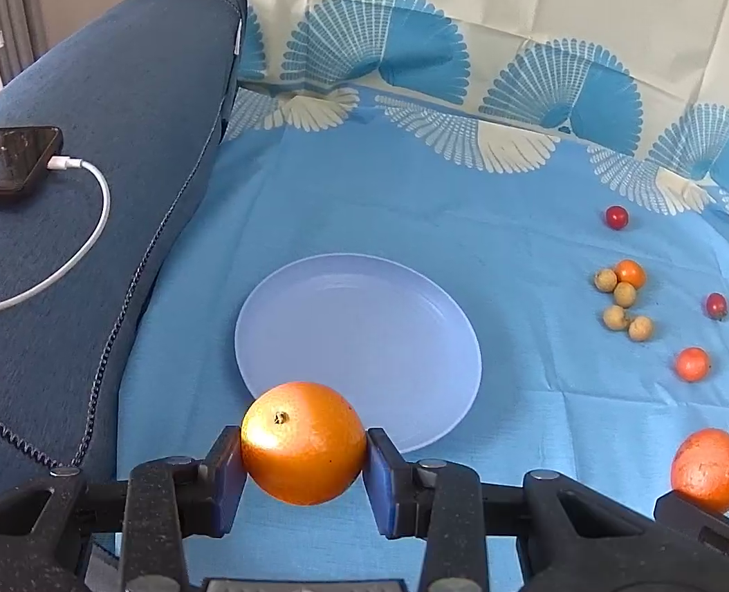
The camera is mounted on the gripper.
Question: Under 39 centimetres from the camera, the surface at (380, 224)?
(1) Yes
(2) No
Answer: (2)

Question: Under 100 centimetres from the camera, the surface at (599, 58)?
(1) Yes
(2) No
Answer: (1)

Question: Under 2.9 centimetres from the camera, the surface at (561, 569)?
(1) No
(2) Yes
Answer: (1)

Question: Under 30 centimetres from the camera, the surface at (449, 179)?
(1) No
(2) Yes
Answer: (1)

